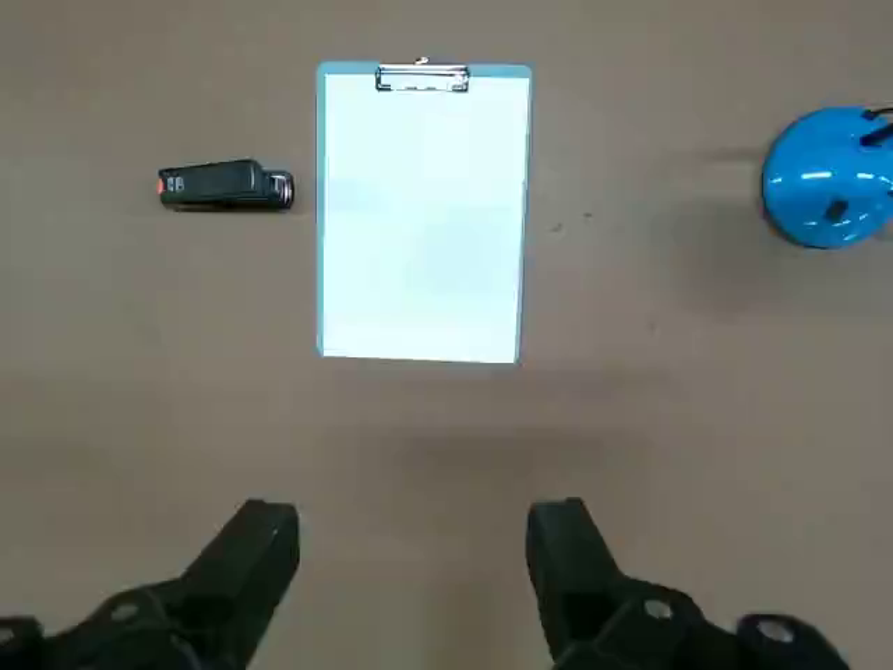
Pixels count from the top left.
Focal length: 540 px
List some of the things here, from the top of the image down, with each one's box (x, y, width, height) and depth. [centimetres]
1. blue clipboard: [317, 59, 215, 304]; 56.4 cm
2. blue helmet: [762, 107, 131, 141]; 52.4 cm

